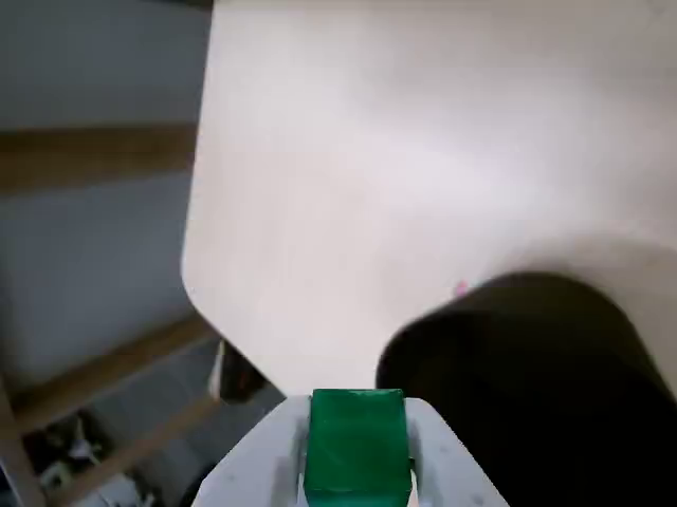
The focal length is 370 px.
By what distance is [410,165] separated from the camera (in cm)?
21.0

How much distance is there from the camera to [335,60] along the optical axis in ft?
0.719

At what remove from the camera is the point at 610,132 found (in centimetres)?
15.6

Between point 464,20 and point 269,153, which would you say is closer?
point 464,20

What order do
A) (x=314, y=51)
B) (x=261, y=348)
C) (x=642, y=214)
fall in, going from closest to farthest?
(x=642, y=214) → (x=314, y=51) → (x=261, y=348)

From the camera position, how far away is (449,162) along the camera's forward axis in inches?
7.79

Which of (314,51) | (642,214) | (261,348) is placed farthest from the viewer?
(261,348)

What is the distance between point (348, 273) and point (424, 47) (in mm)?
138

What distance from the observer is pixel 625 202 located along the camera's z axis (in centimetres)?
16.1

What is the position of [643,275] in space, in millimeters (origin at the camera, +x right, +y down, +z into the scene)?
(152, -1, 165)

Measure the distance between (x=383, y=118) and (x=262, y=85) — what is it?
95mm

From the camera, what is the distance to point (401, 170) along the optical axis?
21.4 centimetres

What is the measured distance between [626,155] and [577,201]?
25mm

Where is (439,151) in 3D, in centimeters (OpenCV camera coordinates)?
(7.1, -6.8, 19.9)

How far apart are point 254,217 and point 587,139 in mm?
215

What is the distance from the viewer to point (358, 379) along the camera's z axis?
0.928 ft

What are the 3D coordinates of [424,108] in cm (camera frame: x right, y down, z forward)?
(6.2, -9.1, 19.7)

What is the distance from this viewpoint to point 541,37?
16.0 cm

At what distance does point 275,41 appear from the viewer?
23.9 cm

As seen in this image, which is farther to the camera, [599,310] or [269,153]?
[269,153]

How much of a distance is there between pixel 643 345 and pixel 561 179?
0.089 metres

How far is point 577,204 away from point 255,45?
216 mm
